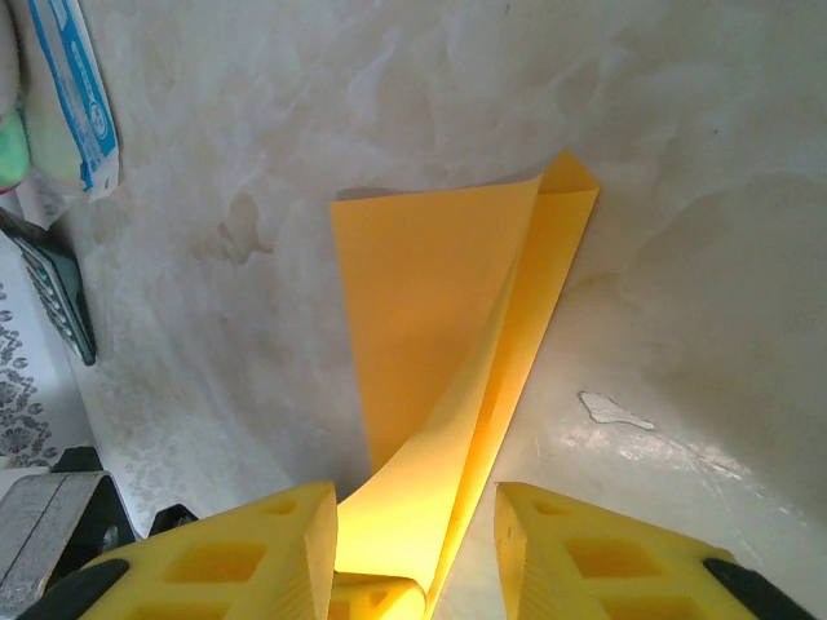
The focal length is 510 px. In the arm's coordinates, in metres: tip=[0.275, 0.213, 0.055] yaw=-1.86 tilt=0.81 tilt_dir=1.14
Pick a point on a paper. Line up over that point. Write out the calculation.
Paper: pixel (455, 271)
Going straight down, the gripper lands at: (552, 415)
Error right in the image: about -0.032 m
Error up in the image: about 0.030 m
Image right, in the arm's axes = (cos(yaw), sin(yaw)) = (cos(-1.86), sin(-1.86)) = (-0.285, -0.958)
Image up, in the arm's axes = (-sin(yaw), cos(yaw)) = (0.958, -0.285)
Move = error right * image right + error up * image up = -0.032 * (-0.285, -0.958) + 0.030 * (0.958, -0.285) = (0.038, 0.022) m
Goal = tip + move = (0.275, 0.213) + (0.038, 0.022) = (0.313, 0.235) m
Distance to move = sqrt(0.038^2 + 0.022^2) = 0.044 m
Lined up to begin with (within 0.02 m)? 0.044 >= 0.02, so no
